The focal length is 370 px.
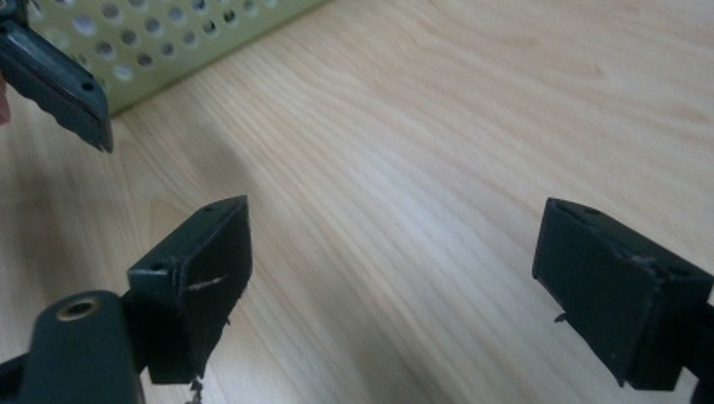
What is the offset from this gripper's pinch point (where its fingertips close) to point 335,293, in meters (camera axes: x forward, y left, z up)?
(0.035, 0.017, -0.031)

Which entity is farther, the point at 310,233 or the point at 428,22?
the point at 428,22

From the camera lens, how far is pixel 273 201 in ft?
0.582

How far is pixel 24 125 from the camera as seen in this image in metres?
0.236

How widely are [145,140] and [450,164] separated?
0.175 metres

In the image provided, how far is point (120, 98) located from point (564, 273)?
25.4 centimetres

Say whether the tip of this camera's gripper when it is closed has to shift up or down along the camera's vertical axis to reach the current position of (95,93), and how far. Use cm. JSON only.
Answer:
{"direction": "up", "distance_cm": 4.0}

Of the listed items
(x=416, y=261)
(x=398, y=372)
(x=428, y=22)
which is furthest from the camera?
(x=428, y=22)

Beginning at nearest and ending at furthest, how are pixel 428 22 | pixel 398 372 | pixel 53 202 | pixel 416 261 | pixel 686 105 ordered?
pixel 398 372 < pixel 416 261 < pixel 686 105 < pixel 53 202 < pixel 428 22

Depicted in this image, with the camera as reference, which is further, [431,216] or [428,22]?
[428,22]

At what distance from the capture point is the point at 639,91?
0.601 feet

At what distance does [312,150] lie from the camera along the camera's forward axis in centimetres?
19.2

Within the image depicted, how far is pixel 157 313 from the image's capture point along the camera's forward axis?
63 mm

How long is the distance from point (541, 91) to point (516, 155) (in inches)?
1.89

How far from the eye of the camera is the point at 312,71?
0.230 metres

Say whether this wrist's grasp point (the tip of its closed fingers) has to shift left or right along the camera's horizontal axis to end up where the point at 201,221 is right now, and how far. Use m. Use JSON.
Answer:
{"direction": "left", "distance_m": 0.043}

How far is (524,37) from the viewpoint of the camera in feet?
0.720

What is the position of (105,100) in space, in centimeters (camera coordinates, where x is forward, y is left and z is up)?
(11.4, 7.9, 3.2)

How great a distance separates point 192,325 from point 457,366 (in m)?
0.095

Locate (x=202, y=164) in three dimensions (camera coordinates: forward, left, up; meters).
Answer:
(0.198, 0.083, 0.020)

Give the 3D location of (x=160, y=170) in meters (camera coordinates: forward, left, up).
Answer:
(0.200, 0.107, 0.017)

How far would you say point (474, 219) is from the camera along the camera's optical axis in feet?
0.513

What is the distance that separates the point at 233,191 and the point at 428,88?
0.395 ft

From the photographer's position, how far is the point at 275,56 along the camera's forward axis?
244 mm

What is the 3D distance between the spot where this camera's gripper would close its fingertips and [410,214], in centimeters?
5.2

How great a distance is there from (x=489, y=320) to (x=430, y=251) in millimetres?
34

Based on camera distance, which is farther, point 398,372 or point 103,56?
point 103,56
